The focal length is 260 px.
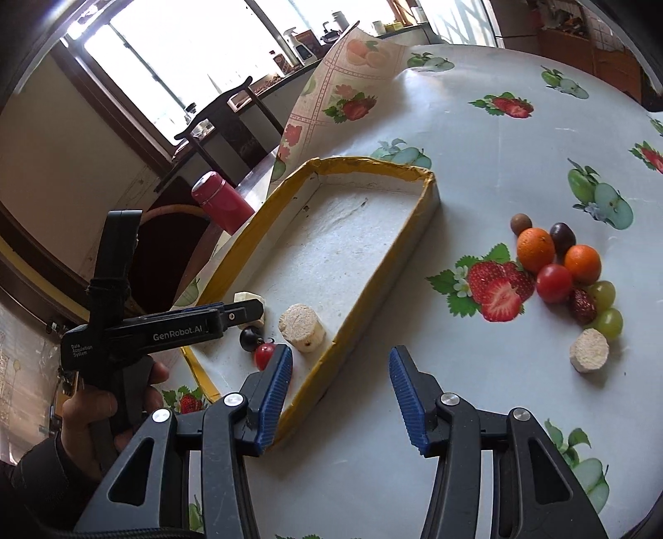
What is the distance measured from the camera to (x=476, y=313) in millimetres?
179

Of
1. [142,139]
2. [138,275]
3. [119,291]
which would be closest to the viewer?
[119,291]

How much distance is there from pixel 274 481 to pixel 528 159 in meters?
0.409

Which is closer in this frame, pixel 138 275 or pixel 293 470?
pixel 293 470

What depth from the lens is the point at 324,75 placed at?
0.342 m

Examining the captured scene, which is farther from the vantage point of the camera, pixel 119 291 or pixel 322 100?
pixel 322 100

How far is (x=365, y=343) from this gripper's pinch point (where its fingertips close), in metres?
0.084

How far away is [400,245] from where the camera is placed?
7.93 inches

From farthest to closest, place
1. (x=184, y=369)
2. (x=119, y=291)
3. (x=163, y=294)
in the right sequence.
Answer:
(x=163, y=294)
(x=184, y=369)
(x=119, y=291)

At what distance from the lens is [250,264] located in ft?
1.043

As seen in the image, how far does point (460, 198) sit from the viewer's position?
232 millimetres

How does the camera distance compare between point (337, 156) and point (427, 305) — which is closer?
point (427, 305)

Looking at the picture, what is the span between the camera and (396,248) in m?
0.198

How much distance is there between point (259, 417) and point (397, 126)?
14.82 inches

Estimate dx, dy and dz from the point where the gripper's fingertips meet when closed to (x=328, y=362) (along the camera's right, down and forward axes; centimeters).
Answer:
(-0.8, 1.9, 5.1)

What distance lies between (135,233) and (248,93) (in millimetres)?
1217

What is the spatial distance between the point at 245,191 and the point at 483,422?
671 millimetres

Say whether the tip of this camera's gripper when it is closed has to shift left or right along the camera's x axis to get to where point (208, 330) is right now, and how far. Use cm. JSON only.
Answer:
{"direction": "left", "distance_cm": 8.5}

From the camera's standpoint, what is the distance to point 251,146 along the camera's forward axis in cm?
106.6

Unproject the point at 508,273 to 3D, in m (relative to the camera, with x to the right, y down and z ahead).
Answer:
(0.143, -0.010, 0.181)

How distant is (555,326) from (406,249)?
14.3 cm

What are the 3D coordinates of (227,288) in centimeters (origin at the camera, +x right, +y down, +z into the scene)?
(-14.0, 0.3, 30.2)

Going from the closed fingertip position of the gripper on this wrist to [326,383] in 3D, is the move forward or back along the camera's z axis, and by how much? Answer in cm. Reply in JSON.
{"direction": "forward", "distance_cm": 6.3}

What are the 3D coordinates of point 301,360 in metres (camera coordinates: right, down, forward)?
(-0.034, 0.069, 0.224)

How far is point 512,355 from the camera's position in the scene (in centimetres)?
14.9

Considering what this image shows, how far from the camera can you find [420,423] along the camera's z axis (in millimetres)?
69

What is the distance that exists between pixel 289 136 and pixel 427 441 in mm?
460
